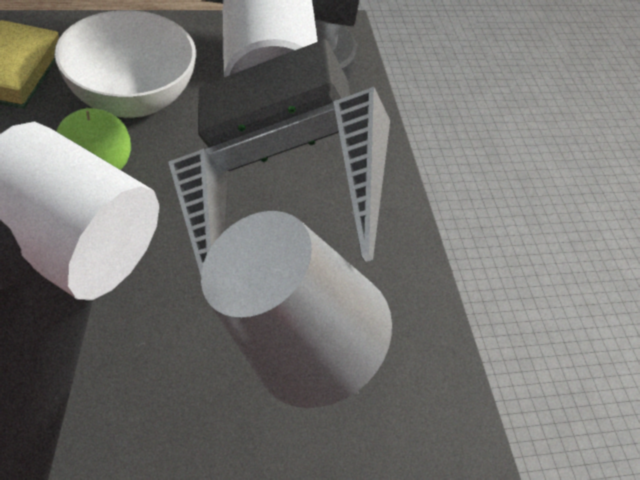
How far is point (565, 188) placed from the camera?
1.99m

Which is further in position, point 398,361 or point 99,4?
point 99,4

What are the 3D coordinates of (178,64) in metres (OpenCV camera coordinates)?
(-0.149, -0.185, 0.808)

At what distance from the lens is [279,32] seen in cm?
49.6

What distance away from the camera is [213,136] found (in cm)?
48.2

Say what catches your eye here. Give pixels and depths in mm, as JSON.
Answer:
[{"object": "bowl", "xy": [126, 61], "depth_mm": 823}]

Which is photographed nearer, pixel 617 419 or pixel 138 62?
pixel 138 62

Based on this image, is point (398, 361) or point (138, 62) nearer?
point (398, 361)

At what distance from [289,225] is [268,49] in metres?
0.16

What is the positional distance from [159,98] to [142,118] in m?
0.06

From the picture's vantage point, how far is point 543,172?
6.605 ft

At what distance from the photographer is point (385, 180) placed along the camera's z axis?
2.529 ft

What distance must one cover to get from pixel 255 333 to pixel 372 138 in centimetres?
13.6

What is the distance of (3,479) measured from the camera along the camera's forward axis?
399 mm

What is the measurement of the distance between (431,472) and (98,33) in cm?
55.0

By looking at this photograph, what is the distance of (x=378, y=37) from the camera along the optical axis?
2.30 meters

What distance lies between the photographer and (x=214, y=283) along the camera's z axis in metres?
0.38

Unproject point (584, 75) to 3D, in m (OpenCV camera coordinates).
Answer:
(0.792, -0.493, 2.298)
